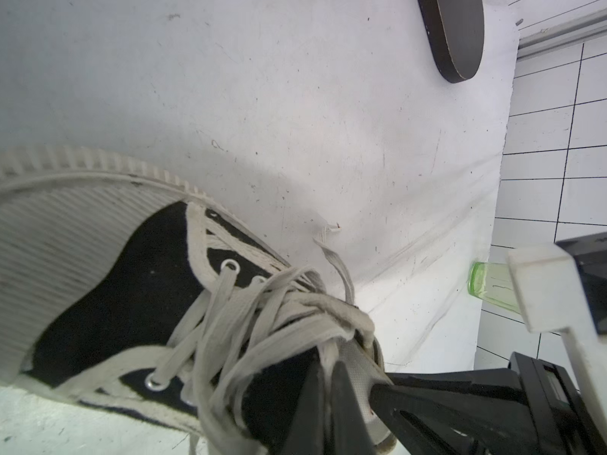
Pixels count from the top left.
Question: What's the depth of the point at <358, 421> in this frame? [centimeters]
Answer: about 6.3 centimeters

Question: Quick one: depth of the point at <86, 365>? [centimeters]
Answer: about 9.9 centimeters

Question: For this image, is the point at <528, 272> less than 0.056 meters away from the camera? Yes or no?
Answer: no

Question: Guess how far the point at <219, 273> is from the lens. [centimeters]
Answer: about 11.1 centimeters

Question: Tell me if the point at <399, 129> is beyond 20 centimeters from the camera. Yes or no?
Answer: yes

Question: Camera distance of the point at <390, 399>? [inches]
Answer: about 5.4 inches

